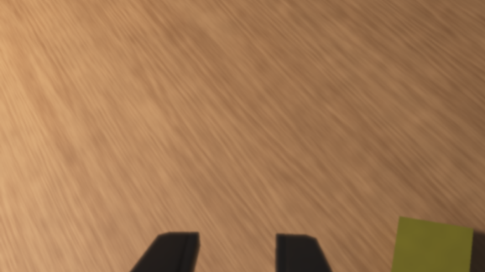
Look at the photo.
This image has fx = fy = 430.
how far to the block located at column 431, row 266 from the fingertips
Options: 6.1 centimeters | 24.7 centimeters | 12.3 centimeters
12.3 centimeters
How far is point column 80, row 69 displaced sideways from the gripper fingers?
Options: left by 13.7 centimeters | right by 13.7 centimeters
left by 13.7 centimeters
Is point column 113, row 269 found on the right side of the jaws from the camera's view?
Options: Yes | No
No
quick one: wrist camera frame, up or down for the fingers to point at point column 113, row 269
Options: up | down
down
